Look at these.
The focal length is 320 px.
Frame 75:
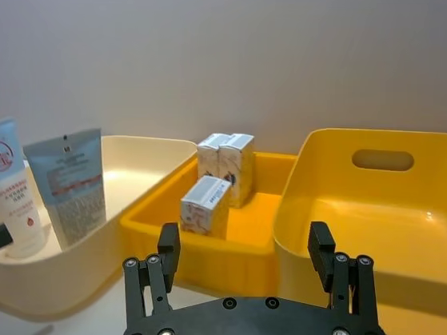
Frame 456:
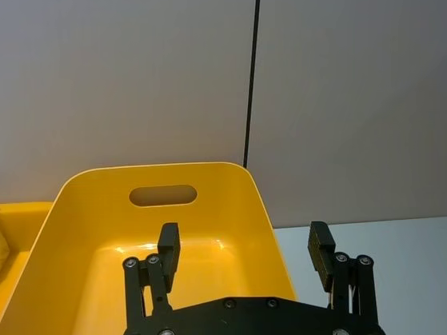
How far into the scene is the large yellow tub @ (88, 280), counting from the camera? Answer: Around 0.363 metres.
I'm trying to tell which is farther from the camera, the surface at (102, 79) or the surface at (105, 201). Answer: The surface at (105, 201).
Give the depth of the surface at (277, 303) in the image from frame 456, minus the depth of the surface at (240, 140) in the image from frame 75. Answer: -0.354 metres.
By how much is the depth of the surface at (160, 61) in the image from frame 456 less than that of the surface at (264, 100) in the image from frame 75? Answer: 0.187 metres.
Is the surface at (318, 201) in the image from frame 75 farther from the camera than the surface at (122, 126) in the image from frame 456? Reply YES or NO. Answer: YES.
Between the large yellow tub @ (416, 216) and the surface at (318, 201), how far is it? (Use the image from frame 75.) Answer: Around 0.135 metres.
